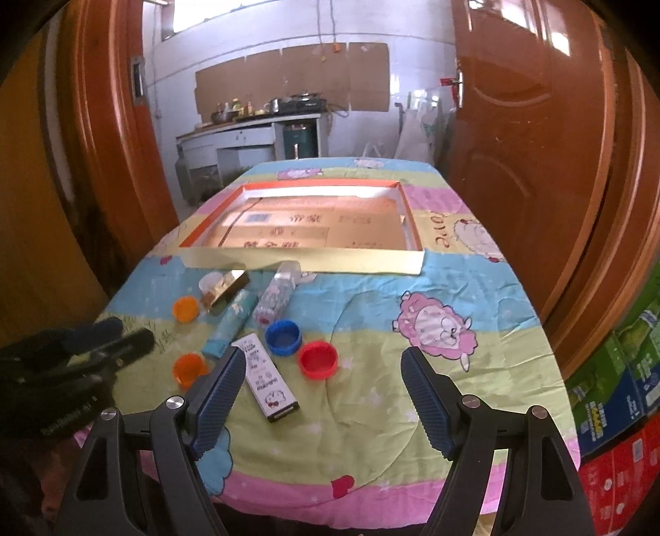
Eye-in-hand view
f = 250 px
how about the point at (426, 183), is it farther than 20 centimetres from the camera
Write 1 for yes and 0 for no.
1
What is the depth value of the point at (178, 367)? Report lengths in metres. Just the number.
0.182
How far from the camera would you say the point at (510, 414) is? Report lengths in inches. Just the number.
2.5
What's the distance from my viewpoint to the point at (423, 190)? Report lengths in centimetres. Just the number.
47.2
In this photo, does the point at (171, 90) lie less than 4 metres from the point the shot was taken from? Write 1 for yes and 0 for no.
1
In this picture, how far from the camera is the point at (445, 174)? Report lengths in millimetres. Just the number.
1437
